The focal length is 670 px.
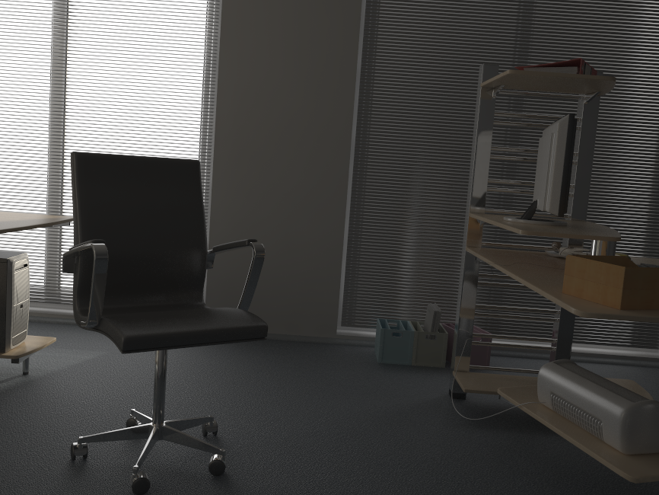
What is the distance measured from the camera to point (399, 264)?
13.4ft

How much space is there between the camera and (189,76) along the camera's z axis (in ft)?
12.9

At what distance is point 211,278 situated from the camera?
402 cm

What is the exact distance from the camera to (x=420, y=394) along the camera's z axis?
327 centimetres

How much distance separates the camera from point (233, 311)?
2.28m

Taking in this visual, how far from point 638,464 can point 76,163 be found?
2025 millimetres

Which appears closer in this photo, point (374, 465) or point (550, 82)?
point (374, 465)

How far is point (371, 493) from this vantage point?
2.24 meters

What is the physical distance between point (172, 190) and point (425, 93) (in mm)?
1975

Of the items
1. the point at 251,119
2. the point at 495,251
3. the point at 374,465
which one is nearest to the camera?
the point at 374,465

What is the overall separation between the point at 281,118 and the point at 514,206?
1.48 metres

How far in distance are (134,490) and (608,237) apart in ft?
5.73

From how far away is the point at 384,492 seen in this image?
2260mm

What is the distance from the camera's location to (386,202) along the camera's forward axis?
13.3 feet

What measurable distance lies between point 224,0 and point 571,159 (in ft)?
7.46

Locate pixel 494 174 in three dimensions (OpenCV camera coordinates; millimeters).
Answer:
(979, -433, 4041)

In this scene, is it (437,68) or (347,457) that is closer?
(347,457)

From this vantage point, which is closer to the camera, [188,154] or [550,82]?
[550,82]

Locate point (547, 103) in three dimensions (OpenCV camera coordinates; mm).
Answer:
(1279, -848, 3992)

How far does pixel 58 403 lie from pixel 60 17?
91.3 inches

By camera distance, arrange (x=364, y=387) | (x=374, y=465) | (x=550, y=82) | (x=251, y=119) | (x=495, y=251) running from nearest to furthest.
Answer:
(x=374, y=465)
(x=550, y=82)
(x=495, y=251)
(x=364, y=387)
(x=251, y=119)

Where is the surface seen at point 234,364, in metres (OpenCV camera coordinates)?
(-0.49, 0.61, 3.50)

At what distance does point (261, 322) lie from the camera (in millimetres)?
2202
